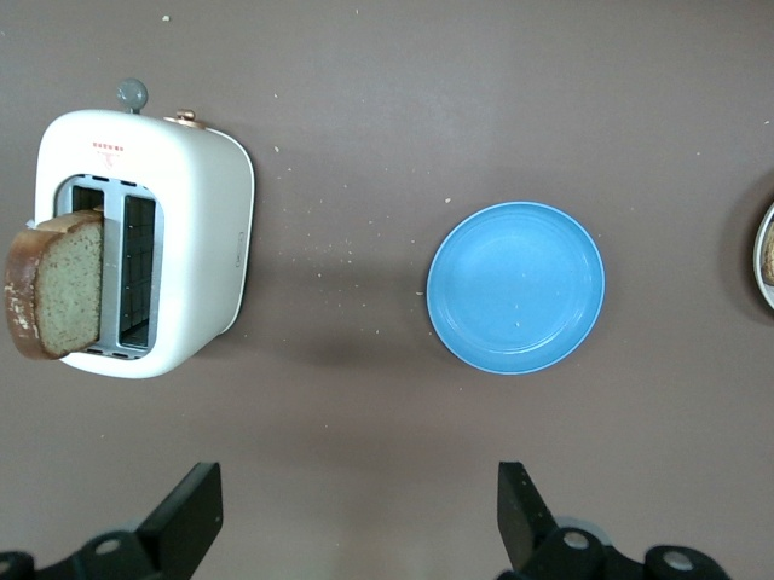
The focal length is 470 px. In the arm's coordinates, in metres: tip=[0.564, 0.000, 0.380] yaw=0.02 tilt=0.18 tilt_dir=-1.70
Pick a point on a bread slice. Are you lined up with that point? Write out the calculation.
Bread slice: at (55, 259)
Going straight down, the gripper lands at: (390, 260)
Offset right in the picture ≈ -0.231 m
Offset up in the picture ≈ 0.047 m
Picture right, in the arm's axes = (cos(yaw), sin(yaw)) = (cos(0.02), sin(0.02)) = (1.000, 0.020)
Picture up, in the arm's axes = (-sin(yaw), cos(yaw)) = (-0.020, 1.000)
Move = offset right × picture right + offset up × picture up = -0.231 × (1.000, 0.020) + 0.047 × (-0.020, 1.000) = (-0.232, 0.042) m
Goal = tip + move = (0.564, 0.000) + (-0.232, 0.042) = (0.332, 0.042) m
Length of the move = √((-0.232)² + 0.042²) = 0.236 m
Lined up (within 0.02 m)? 0.236 ≥ 0.02, so no
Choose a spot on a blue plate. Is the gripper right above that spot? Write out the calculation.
Blue plate: at (517, 274)
Going straight down, the gripper lands at: (390, 260)
Offset right in the picture ≈ 0.145 m
Offset up in the picture ≈ -0.018 m
Picture right, in the arm's axes = (cos(yaw), sin(yaw)) = (cos(0.02), sin(0.02)) = (1.000, 0.020)
Picture up, in the arm's axes = (-sin(yaw), cos(yaw)) = (-0.020, 1.000)
Move = offset right × picture right + offset up × picture up = 0.145 × (1.000, 0.020) + (-0.018) × (-0.020, 1.000) = (0.145, -0.015) m
Goal = tip + move = (0.564, 0.000) + (0.145, -0.015) = (0.709, -0.015) m
Length of the move = √(0.145² + (-0.015)²) = 0.146 m
Lined up (within 0.02 m)? 0.146 ≥ 0.02, so no
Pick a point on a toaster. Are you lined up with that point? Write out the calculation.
Toaster: at (171, 180)
Going straight down, the gripper lands at: (390, 260)
Offset right in the picture ≈ -0.165 m
Offset up in the picture ≈ 0.097 m
Picture right, in the arm's axes = (cos(yaw), sin(yaw)) = (cos(0.02), sin(0.02)) = (1.000, 0.020)
Picture up, in the arm's axes = (-sin(yaw), cos(yaw)) = (-0.020, 1.000)
Move = offset right × picture right + offset up × picture up = -0.165 × (1.000, 0.020) + 0.097 × (-0.020, 1.000) = (-0.167, 0.094) m
Goal = tip + move = (0.564, 0.000) + (-0.167, 0.094) = (0.397, 0.094) m
Length of the move = √((-0.167)² + 0.094²) = 0.192 m
Lined up (within 0.02 m)? 0.192 ≥ 0.02, so no
